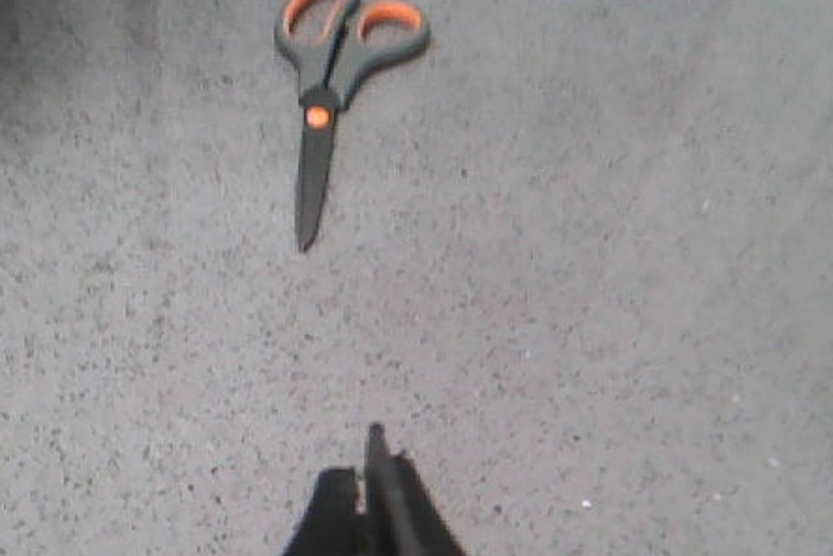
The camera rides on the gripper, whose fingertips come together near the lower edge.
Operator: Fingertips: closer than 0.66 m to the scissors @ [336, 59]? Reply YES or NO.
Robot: YES
